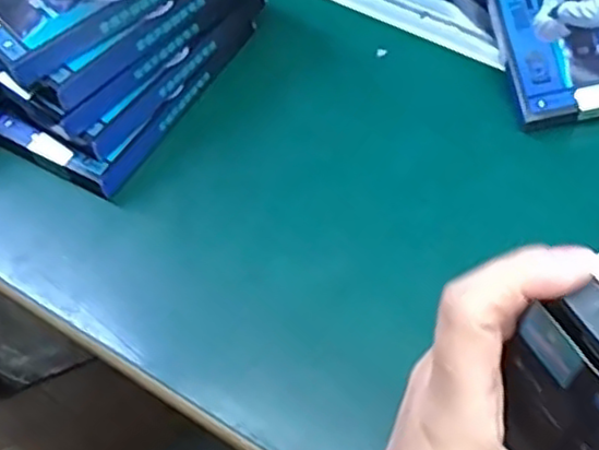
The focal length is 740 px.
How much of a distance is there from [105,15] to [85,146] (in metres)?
0.077

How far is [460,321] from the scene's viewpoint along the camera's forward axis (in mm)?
210

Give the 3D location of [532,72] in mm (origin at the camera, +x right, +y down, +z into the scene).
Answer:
(147, -94, 453)

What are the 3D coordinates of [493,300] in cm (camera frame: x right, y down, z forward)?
(5.6, 2.2, 20.8)

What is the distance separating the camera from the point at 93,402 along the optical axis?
34.04 inches

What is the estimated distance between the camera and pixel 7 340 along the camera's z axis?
88.2 centimetres

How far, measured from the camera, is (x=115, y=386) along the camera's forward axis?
0.858 m

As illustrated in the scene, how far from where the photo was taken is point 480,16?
519 millimetres

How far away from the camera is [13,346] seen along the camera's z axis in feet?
2.874

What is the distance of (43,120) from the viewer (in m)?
0.465

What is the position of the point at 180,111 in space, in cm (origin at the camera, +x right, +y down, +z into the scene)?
(-7.5, -7.3, 48.8)

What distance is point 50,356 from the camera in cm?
86.4

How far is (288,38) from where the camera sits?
518 mm
